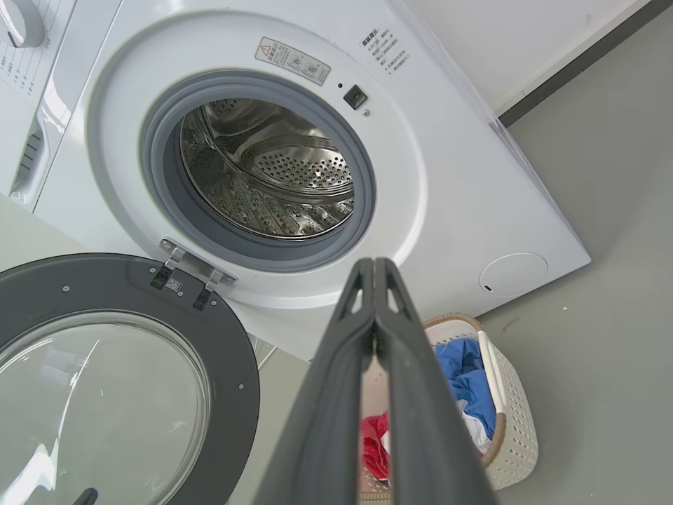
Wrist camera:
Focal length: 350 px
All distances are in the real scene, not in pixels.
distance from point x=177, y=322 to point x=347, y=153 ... 38 centimetres
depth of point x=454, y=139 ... 42 centimetres
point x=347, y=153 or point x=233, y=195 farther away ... point x=233, y=195
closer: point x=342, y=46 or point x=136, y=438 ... point x=342, y=46
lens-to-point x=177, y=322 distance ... 58 centimetres
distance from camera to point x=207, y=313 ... 61 centimetres
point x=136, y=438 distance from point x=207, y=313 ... 20 centimetres
